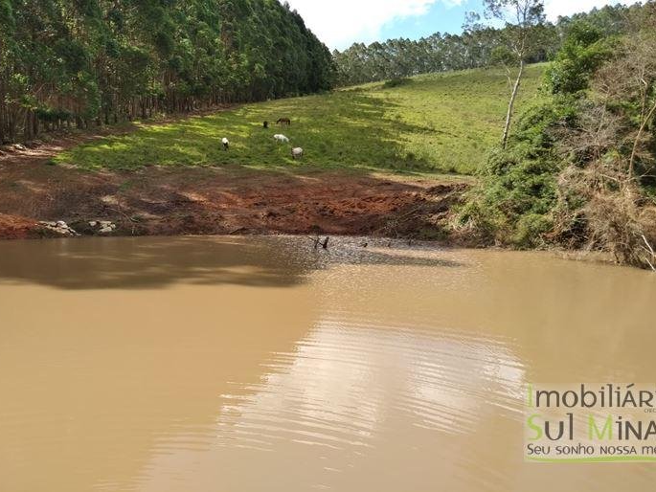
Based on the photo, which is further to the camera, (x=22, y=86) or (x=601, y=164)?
(x=22, y=86)

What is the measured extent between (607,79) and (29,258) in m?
17.9

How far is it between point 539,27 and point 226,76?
103 feet

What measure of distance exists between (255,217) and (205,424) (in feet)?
51.0

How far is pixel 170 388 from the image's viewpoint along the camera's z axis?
7063 millimetres

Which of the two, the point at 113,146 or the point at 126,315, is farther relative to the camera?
the point at 113,146

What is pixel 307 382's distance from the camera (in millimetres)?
7321

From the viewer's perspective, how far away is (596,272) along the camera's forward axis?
1556cm

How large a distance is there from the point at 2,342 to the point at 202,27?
4169cm

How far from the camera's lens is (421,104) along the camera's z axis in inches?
1977

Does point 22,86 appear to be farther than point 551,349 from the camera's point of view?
Yes

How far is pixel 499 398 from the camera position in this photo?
23.4 feet

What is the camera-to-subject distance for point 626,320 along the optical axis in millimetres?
11044

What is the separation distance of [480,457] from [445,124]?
118 ft

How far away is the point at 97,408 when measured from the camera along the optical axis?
645cm

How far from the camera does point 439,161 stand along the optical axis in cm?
3038

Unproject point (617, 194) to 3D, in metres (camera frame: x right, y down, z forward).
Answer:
(7.94, -1.41, 16.32)

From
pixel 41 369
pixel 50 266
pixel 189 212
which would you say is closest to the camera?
pixel 41 369

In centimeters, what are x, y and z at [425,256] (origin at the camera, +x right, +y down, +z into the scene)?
(287, 30, 1740)

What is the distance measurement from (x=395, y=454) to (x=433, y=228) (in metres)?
15.5

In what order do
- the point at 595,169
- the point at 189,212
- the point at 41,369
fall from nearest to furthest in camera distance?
the point at 41,369 → the point at 595,169 → the point at 189,212

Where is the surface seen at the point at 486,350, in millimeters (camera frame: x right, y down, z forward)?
(2369, 1573, 8882)

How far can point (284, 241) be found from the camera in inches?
754
